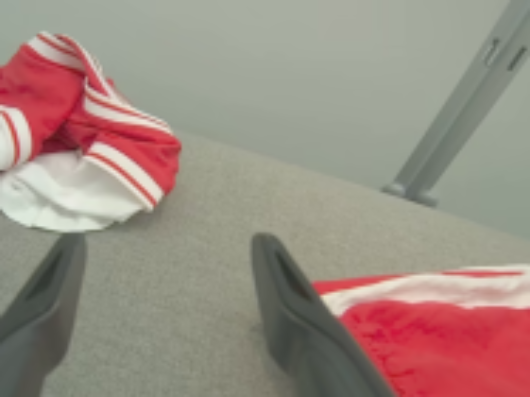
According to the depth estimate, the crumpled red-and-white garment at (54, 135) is twenty-nine centimetres from the camera.
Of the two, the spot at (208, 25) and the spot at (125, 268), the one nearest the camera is the spot at (125, 268).
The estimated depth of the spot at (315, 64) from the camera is sixty-six centimetres.
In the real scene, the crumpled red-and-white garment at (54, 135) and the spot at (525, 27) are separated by sixty-four centimetres, point to point.
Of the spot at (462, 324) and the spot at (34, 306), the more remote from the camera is the spot at (462, 324).
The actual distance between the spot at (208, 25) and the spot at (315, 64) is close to seventeen centimetres.
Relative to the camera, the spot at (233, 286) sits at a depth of twenty-six centimetres.
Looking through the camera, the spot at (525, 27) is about sixty-five centimetres away.
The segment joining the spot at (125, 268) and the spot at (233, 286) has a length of seven centimetres.
